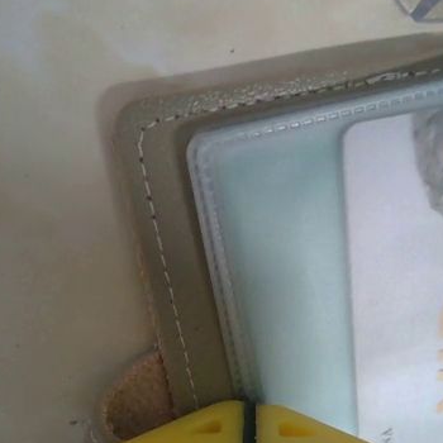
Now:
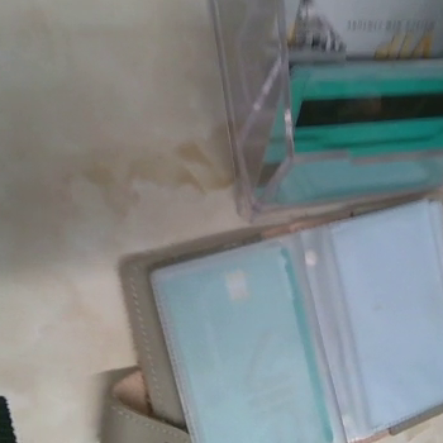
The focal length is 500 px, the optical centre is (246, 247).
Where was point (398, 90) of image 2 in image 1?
out of view
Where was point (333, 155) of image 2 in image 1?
out of view
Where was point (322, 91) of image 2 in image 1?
out of view
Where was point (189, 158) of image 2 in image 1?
out of view
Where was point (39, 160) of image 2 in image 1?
out of view
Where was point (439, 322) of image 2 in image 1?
out of view
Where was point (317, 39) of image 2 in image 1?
out of view
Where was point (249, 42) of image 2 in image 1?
out of view
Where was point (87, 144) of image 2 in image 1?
out of view
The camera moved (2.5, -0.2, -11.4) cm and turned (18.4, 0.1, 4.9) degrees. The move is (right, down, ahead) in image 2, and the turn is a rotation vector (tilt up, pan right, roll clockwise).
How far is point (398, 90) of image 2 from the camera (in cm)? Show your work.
Match in image 1: out of view, so can't triangulate
Depth ≈ 18.0 cm
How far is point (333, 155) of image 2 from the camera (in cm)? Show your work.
Match in image 1: out of view, so can't triangulate
Depth ≈ 17.8 cm
